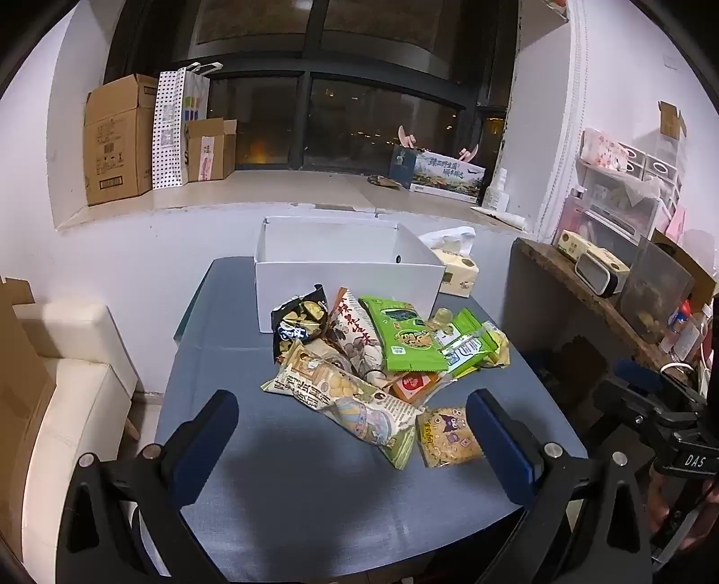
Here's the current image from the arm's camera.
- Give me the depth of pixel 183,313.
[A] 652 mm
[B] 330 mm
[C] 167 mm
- A
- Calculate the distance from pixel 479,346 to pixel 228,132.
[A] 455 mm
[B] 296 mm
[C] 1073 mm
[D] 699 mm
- C
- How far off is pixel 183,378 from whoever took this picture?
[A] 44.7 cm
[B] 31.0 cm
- B
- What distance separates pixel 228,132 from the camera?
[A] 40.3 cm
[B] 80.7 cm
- B
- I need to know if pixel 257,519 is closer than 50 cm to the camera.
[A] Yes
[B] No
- A
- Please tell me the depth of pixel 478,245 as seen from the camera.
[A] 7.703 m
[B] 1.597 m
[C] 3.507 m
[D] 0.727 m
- D
